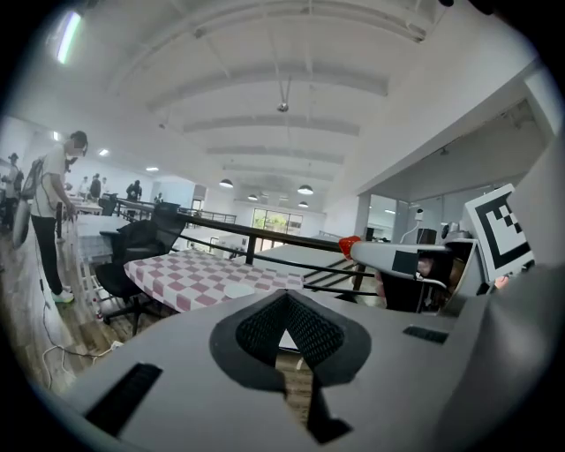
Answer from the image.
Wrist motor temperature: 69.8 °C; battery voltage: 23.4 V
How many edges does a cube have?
A cube has twelve edges.
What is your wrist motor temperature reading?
69.8 °C
How far back from the lens is the point at (347, 245)? No need to be exact.
The estimated depth of the point at (347, 245) from the camera is 16 centimetres.
Taking the point at (239, 290) as the closer one, how much farther is pixel (260, 146)? No need to be exact.
Pixel (260, 146) is more remote from the camera than the point at (239, 290) by 354 centimetres.
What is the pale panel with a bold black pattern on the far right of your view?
It is a square black-and-white fiducial marker, the kind used for visual tracking.
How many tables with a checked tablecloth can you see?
There is one table with a checked tablecloth.
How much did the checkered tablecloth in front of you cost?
I can't tell its price from the photo.
